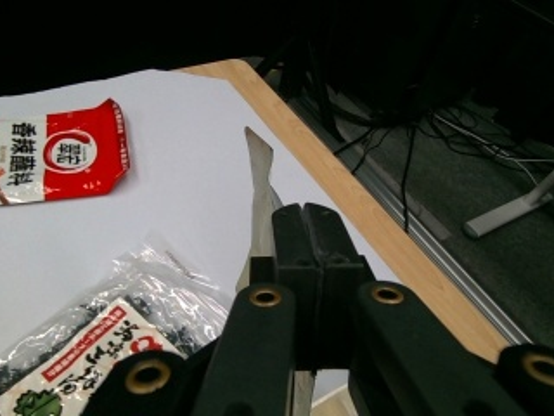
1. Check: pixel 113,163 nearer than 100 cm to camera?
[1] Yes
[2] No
[1]
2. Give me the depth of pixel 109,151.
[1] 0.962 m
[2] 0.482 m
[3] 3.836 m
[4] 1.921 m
[2]
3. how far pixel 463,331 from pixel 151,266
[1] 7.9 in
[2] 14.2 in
[2]
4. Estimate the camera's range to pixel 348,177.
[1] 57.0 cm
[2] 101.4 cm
[1]
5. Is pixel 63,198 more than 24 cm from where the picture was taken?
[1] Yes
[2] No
[1]
